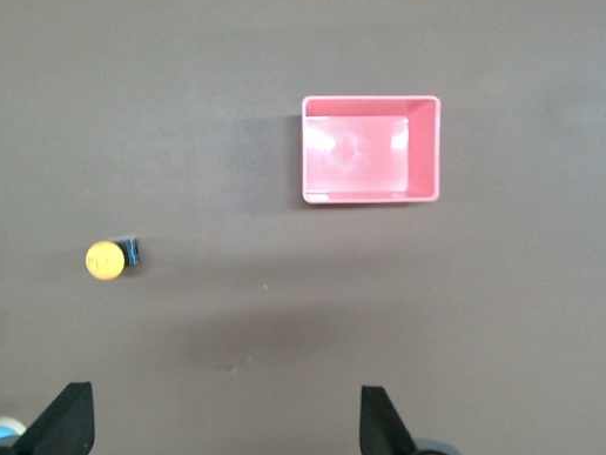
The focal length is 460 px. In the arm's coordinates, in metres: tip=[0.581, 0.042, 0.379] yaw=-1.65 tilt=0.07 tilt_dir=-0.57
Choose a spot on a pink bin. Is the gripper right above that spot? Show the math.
Pink bin: pixel (369, 145)
Spot straight below the gripper: (239, 264)
Offset right in the picture ≈ 0.156 m
Offset up in the picture ≈ 0.140 m
Picture right, in the arm's axes = (cos(yaw), sin(yaw)) = (cos(-1.65), sin(-1.65)) = (-0.079, -0.997)
Picture up, in the arm's axes = (-sin(yaw), cos(yaw)) = (0.997, -0.079)
Move = offset right * picture right + offset up * picture up = 0.156 * (-0.079, -0.997) + 0.140 * (0.997, -0.079) = (0.127, -0.167) m
Goal = tip + move = (0.581, 0.042) + (0.127, -0.167) = (0.708, -0.125) m
Length of the move = sqrt(0.127^2 + (-0.167)^2) = 0.210 m
Lined up (within 0.02 m)? 0.210 >= 0.02, so no
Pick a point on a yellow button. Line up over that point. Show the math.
Yellow button: pixel (106, 259)
Spot straight below the gripper: (239, 264)
Offset right in the picture ≈ -0.134 m
Offset up in the picture ≈ 0.017 m
Picture right, in the arm's axes = (cos(yaw), sin(yaw)) = (cos(-1.65), sin(-1.65)) = (-0.079, -0.997)
Picture up, in the arm's axes = (-sin(yaw), cos(yaw)) = (0.997, -0.079)
Move = offset right * picture right + offset up * picture up = -0.134 * (-0.079, -0.997) + 0.017 * (0.997, -0.079) = (0.028, 0.132) m
Goal = tip + move = (0.581, 0.042) + (0.028, 0.132) = (0.609, 0.174) m
Length of the move = sqrt(0.028^2 + 0.132^2) = 0.135 m
Lined up to begin with (within 0.02 m)? 0.135 >= 0.02, so no
